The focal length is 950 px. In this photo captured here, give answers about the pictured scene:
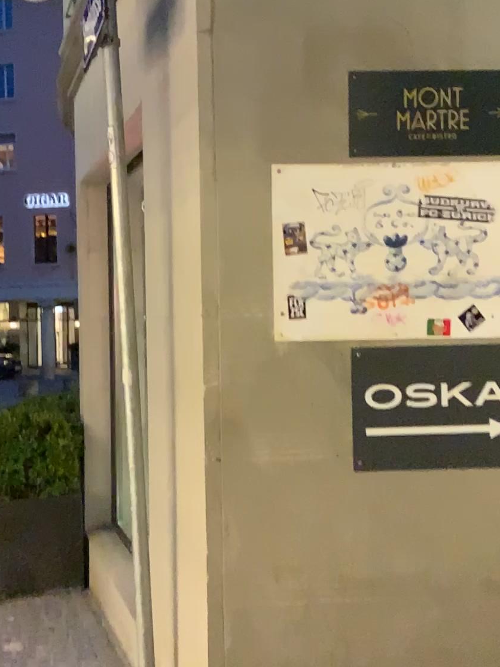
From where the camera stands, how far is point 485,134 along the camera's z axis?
10.0 ft

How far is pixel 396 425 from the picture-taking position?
306 cm

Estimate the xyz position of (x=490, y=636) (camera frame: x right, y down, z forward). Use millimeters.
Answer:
(778, 980, 3100)

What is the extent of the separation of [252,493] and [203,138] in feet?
3.73

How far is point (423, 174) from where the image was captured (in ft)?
10.0

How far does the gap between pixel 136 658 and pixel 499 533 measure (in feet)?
4.73

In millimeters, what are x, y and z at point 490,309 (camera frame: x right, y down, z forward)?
(777, -79, 3072)

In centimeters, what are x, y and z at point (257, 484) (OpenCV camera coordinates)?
(2, 48, 304)

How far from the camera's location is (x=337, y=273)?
3039 millimetres

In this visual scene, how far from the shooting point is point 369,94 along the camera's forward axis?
9.96ft

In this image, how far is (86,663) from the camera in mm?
4470

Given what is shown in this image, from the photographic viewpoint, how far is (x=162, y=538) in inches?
128

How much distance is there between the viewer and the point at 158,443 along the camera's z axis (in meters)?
3.24

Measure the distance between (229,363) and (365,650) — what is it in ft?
3.33

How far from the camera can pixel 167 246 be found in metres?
3.06
